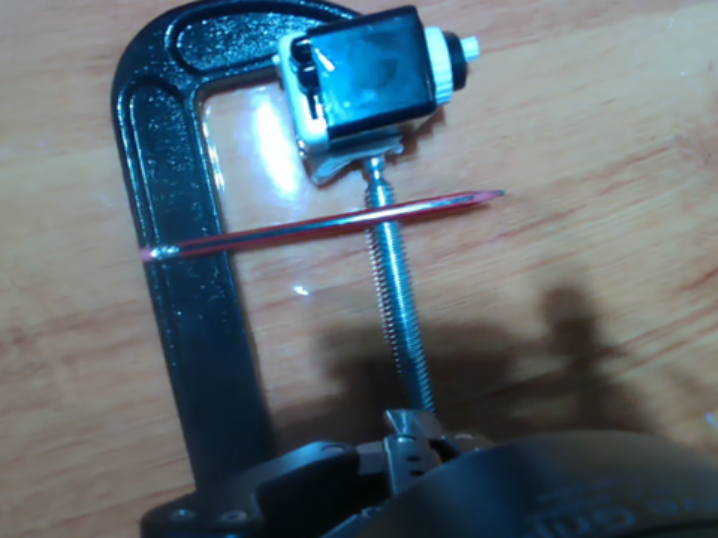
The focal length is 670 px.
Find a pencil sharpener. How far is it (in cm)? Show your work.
Location: (371, 67)
Edge pixels: (290, 113), (468, 65)
Span in pixels = √((468 - 290)² + (113 - 65)²) = 184 px
Actual span ≈ 7.8 cm
Depth = focal length · actual span / span in pixels = 670 · 7.8 / 184 = 28.4 cm
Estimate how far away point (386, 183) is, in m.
0.331
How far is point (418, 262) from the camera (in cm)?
35.6
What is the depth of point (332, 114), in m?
0.269
